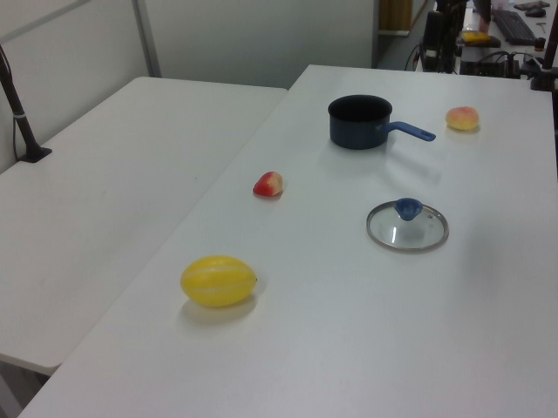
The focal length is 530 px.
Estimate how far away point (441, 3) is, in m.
0.917
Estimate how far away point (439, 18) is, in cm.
90.0
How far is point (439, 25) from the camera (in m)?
0.904
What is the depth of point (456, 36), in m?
1.007
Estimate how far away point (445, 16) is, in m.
0.921
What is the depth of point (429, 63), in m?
0.959
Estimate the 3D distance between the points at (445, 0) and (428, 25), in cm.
5.1
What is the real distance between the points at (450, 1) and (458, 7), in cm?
6.3
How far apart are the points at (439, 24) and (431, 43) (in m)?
0.035
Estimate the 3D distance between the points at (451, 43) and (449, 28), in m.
0.086
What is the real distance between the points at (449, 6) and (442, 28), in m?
0.038
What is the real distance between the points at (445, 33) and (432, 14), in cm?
4.8
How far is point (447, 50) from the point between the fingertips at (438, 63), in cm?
4.5
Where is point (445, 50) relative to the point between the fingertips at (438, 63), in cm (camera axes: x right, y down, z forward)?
2.0, -3.1, 2.6
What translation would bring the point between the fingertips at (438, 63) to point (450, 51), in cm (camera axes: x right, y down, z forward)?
2.8, -2.8, 2.2
